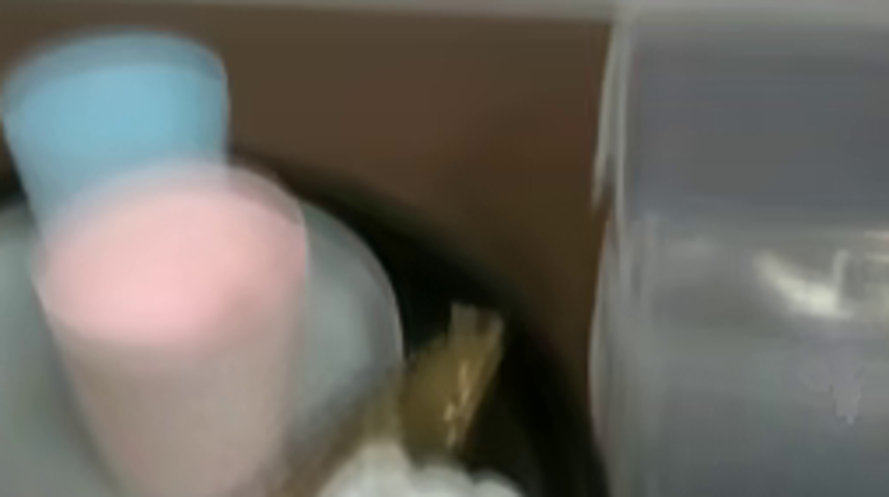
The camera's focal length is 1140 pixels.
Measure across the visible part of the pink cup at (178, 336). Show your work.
Real size: about 6.6 cm
Edges: (72, 377), (301, 291)
Size in pixels = sqrt((301 - 72)^2 + (377 - 291)^2) = 245 px
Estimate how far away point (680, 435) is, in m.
0.29
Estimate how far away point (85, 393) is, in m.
0.32
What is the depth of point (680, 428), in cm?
28.8
